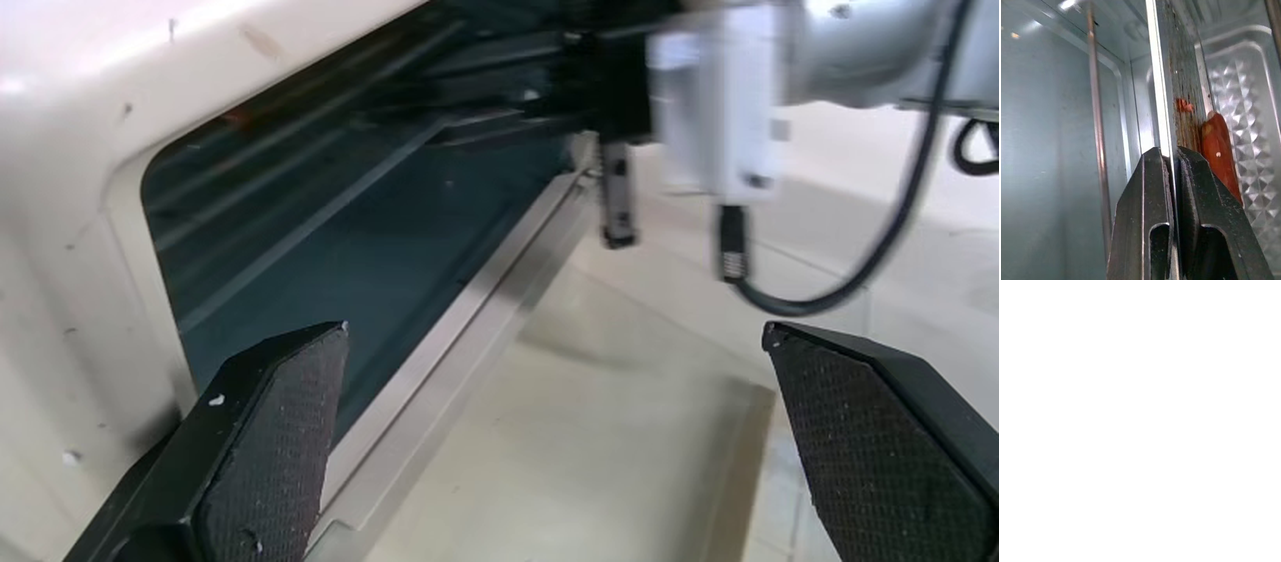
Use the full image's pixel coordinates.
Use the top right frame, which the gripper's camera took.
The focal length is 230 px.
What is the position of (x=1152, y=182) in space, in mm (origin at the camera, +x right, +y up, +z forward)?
(3, -13, 69)

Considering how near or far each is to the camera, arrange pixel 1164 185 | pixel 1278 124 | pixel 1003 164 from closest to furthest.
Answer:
pixel 1164 185 < pixel 1003 164 < pixel 1278 124

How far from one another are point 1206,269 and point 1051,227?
0.14 metres

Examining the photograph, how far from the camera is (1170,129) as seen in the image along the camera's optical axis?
0.08 meters

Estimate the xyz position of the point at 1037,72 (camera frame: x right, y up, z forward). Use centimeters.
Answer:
(-8.9, 5.8, 19.3)

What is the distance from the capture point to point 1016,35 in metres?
0.17

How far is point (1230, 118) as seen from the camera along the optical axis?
0.747 feet

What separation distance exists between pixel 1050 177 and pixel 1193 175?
0.14m

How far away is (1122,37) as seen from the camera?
225 millimetres

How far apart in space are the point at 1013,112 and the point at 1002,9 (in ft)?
0.24

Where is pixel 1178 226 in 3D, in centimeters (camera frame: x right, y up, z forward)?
(1.1, -2.7, 7.2)

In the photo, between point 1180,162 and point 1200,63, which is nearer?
point 1180,162

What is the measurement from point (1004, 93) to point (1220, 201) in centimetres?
15.9

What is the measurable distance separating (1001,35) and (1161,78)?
0.472 feet

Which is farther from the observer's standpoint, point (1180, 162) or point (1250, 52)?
point (1250, 52)

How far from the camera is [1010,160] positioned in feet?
0.50

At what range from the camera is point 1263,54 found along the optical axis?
215 mm

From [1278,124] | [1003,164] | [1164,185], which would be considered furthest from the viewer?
[1278,124]

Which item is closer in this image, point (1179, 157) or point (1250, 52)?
point (1179, 157)

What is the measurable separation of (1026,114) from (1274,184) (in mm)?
220

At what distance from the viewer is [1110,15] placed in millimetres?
194

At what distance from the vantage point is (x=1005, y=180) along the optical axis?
147 mm

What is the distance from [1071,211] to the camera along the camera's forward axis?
0.635 ft
